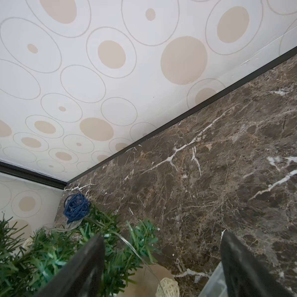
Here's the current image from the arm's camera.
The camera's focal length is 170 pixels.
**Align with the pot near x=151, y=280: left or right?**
left

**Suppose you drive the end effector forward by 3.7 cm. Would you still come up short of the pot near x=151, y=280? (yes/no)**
yes

